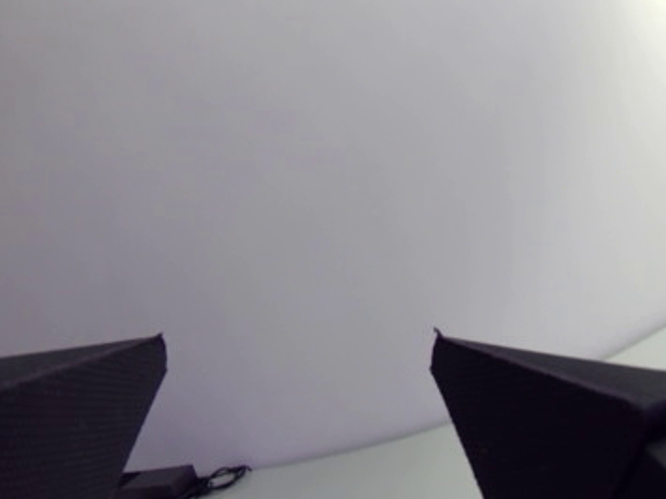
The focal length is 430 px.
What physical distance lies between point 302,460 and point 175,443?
30.2cm

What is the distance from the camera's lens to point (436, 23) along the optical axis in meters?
0.791

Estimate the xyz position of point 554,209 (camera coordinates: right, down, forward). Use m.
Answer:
(0.431, -0.074, 0.747)

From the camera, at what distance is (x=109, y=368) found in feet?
0.245

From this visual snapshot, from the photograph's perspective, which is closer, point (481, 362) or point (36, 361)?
point (36, 361)

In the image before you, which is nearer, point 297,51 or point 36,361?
point 36,361

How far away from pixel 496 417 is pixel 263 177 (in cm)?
79.5

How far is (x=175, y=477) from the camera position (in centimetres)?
71.5

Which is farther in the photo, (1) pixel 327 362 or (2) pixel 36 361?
(1) pixel 327 362

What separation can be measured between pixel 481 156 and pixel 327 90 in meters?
0.332

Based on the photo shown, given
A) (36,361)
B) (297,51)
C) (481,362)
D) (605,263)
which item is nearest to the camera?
(36,361)

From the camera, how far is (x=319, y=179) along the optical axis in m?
0.819

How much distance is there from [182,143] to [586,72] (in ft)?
2.931

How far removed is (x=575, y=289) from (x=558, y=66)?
0.457m

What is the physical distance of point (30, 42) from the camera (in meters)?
0.943

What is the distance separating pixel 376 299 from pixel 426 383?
0.633 ft

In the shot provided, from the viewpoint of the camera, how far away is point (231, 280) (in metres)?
0.843

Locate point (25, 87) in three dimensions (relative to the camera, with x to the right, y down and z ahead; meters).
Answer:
(-0.890, -0.473, 0.941)

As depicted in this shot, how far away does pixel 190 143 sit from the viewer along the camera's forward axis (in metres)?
0.859

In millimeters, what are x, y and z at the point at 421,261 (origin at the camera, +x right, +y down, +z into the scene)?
(165, 23, 788)

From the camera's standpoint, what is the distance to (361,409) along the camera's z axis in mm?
799

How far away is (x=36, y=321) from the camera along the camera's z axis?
3.029ft

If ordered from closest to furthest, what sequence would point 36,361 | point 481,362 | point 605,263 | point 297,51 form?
point 36,361, point 481,362, point 605,263, point 297,51
